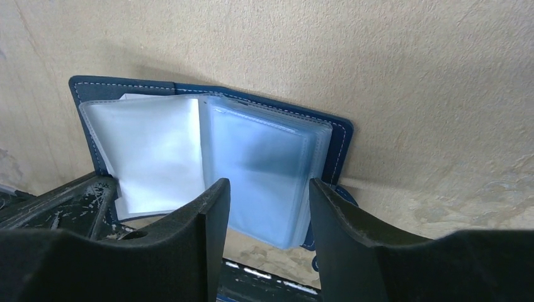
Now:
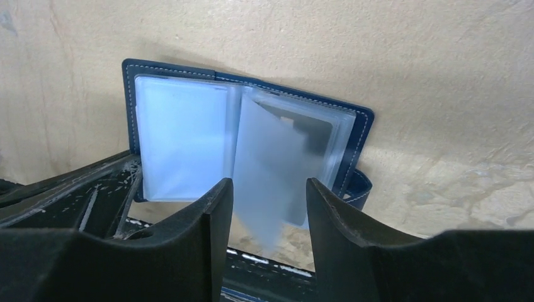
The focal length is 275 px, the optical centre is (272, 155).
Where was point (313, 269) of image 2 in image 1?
[318, 286]
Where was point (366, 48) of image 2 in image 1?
[344, 39]
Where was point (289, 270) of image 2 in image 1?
[293, 287]
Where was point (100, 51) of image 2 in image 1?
[76, 68]
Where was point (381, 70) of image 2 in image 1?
[365, 65]
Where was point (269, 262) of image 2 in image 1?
[271, 277]
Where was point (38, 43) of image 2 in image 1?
[23, 64]
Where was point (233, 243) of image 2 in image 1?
[234, 257]
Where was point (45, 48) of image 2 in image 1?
[30, 68]
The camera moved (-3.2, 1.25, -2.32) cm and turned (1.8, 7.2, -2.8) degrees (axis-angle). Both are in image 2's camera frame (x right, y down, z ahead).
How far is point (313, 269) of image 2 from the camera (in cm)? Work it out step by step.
In image 1: (318, 286)
Lens distortion: small
Without the rotation = (318, 286) rotated by (-1.8, -7.2, 2.8) degrees = (277, 296)
Parallax in x = 277 - 313 = -36 px
Pixels from centre = 277 - 272 = 5 px
Depth = (focal length * move right - pixels from centre * move ahead) / parallax = (275 * (-3.2) - 5 * (-2.32)) / (-36) = (-880 - (-11.6)) / (-36) = -868.4 / (-36) = 24.1 cm
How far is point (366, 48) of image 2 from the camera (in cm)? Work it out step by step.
In image 1: (344, 39)
Lens distortion: small
Without the rotation = (344, 39) rotated by (-1.8, -7.2, 2.8) degrees = (313, 55)
Parallax in x = 313 - 366 = -53 px
Pixels from centre = 313 - 272 = 41 px
Depth = (focal length * move right - pixels from centre * move ahead) / parallax = (275 * (-3.2) - 41 * (-2.32)) / (-53) = (-880 - (-95.12)) / (-53) = -784.88 / (-53) = 14.8 cm
